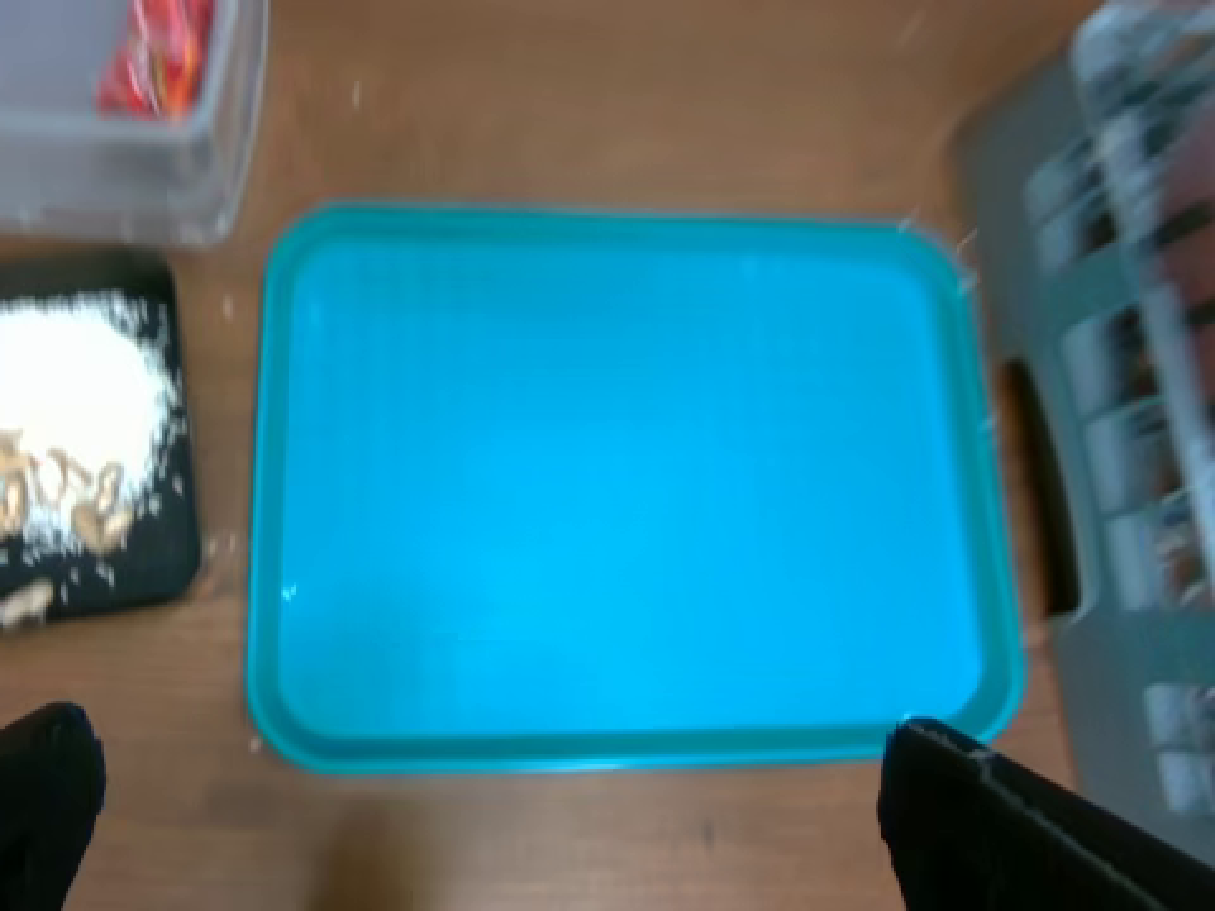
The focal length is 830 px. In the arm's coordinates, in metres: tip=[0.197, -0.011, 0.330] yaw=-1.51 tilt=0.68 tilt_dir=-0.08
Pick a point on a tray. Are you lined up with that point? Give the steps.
Tray: pixel (634, 542)
Spot straight below the gripper: (416, 662)
Error right in the picture: about 0.117 m
Error up in the picture: about 0.064 m
Picture right, in the arm's axes = (cos(yaw), sin(yaw)) = (cos(-1.51), sin(-1.51)) = (0.061, -0.998)
Picture up, in the arm's axes = (-sin(yaw), cos(yaw)) = (0.998, 0.061)
Move = error right * picture right + error up * picture up = 0.117 * (0.061, -0.998) + 0.064 * (0.998, 0.061) = (0.071, -0.113) m
New position = tip + move = (0.197, -0.011) + (0.071, -0.113) = (0.268, -0.124) m
Distance to move = sqrt(0.071^2 + (-0.113)^2) = 0.133 m
Lined up (within 0.02 m)? 0.133 >= 0.02, so no
